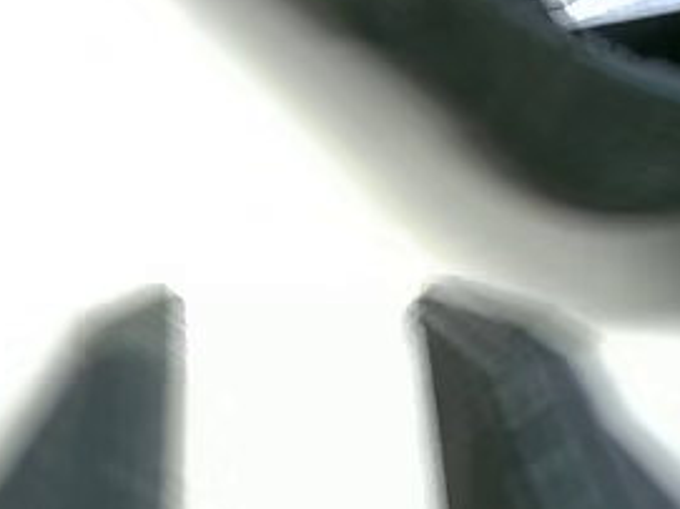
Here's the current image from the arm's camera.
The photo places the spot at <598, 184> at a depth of 15.5 cm.
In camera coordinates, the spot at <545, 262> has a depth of 14.6 cm.
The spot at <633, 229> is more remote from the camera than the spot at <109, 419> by 8.4 cm.
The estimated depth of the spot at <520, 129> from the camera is 15.8 cm.
